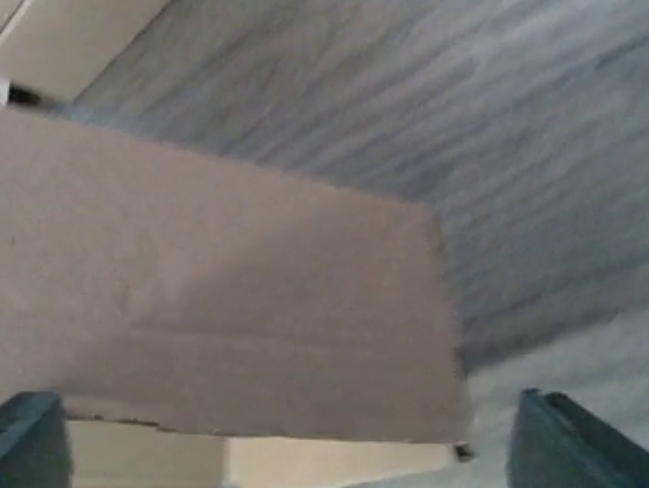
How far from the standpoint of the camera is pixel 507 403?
19.7 cm

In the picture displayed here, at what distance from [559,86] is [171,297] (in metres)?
0.130

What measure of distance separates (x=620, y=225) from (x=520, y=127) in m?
0.041

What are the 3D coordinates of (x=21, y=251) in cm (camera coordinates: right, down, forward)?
(-4.8, 0.1, 11.2)

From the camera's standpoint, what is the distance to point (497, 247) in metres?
0.206

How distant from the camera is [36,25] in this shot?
0.373 m

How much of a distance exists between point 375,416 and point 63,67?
347 millimetres

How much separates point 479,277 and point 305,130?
0.099m

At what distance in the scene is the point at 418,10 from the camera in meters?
0.244

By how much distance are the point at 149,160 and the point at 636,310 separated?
119 millimetres

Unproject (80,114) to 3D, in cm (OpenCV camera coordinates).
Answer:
(-15.0, -8.0, 43.2)

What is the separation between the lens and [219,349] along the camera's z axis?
0.123 m

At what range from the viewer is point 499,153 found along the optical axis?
0.211m

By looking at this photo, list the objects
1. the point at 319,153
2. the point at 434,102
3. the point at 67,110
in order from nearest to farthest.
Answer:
the point at 434,102, the point at 319,153, the point at 67,110

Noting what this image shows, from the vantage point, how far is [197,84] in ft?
1.113

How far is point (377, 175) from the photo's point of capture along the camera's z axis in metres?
0.244

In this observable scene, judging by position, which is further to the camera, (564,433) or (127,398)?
(127,398)

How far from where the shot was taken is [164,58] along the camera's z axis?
368 millimetres

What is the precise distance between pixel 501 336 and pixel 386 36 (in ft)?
0.372

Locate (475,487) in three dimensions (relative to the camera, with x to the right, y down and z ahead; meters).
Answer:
(0.039, 0.063, 0.199)

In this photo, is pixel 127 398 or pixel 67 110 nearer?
pixel 127 398

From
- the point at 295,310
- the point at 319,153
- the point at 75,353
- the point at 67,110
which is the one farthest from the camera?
the point at 67,110

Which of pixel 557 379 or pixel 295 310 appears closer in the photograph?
pixel 295 310
